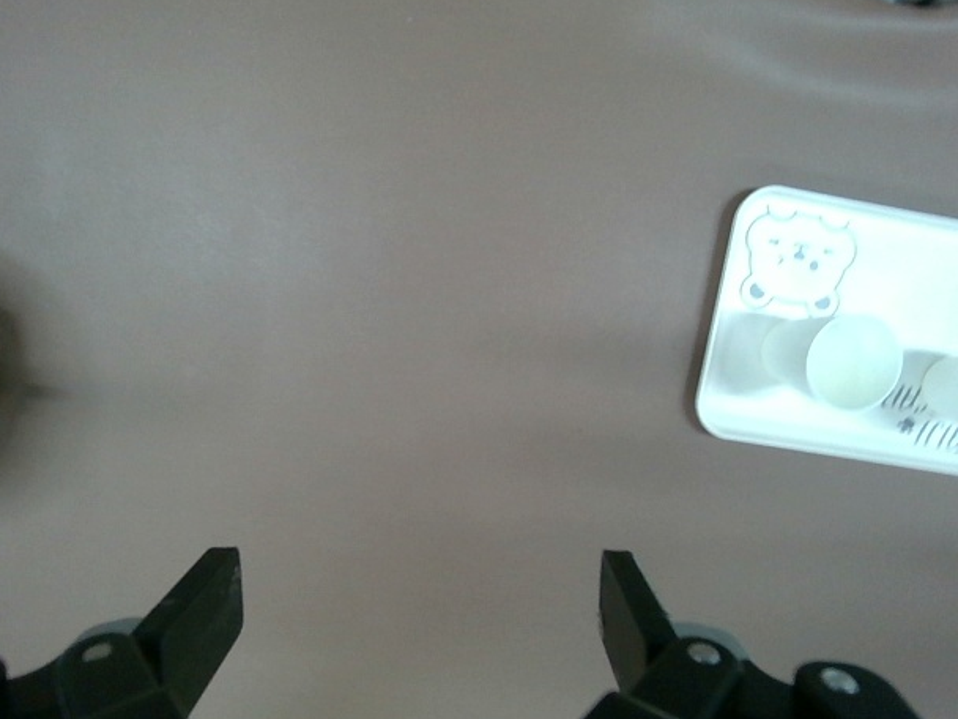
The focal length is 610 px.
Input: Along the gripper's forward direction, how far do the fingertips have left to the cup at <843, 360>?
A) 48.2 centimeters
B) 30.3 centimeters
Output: B
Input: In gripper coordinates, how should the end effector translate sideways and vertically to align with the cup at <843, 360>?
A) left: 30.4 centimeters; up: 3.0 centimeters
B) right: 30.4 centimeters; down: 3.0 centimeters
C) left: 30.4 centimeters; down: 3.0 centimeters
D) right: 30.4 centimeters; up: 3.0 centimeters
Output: D
